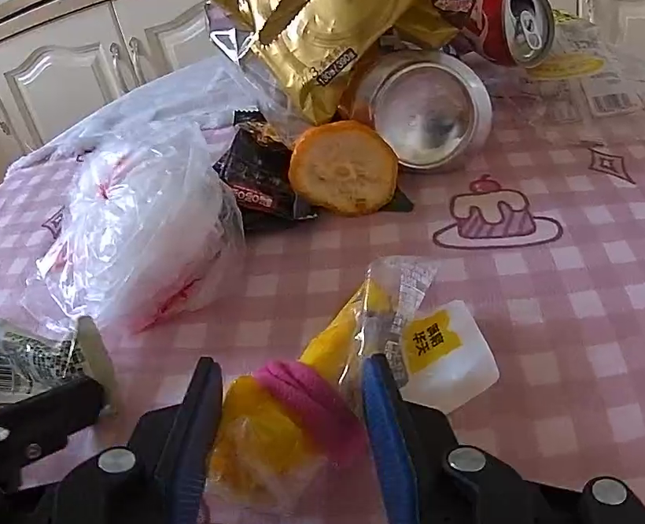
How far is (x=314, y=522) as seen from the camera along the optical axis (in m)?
0.117

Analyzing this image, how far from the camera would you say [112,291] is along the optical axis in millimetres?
162

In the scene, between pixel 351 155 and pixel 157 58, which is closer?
pixel 351 155

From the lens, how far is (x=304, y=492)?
124 millimetres

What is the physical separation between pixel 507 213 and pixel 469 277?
0.043 metres

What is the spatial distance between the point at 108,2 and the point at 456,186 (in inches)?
32.44

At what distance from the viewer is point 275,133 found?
0.771 ft

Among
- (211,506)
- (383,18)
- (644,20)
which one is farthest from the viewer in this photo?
(644,20)

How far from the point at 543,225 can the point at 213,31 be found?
0.181 metres

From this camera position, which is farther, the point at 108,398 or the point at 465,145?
the point at 465,145

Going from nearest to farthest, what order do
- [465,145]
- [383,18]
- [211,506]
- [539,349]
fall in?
[211,506], [539,349], [383,18], [465,145]

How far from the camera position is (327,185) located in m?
0.203

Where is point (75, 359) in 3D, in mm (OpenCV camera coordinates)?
(-87, 35, 153)

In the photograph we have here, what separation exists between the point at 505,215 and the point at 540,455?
109 mm

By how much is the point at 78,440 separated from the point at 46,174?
9.43 inches

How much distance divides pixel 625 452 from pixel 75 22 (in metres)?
1.015

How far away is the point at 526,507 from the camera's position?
0.066 m

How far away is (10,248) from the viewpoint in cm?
24.4

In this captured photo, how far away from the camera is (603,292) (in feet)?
0.514

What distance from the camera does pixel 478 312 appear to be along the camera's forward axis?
0.531ft

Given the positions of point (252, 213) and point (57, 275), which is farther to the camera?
point (252, 213)

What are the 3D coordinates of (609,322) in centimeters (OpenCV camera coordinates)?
(10.0, 2.2, 14.6)

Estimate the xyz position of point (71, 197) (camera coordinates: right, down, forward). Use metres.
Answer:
(-0.123, -0.032, 0.215)
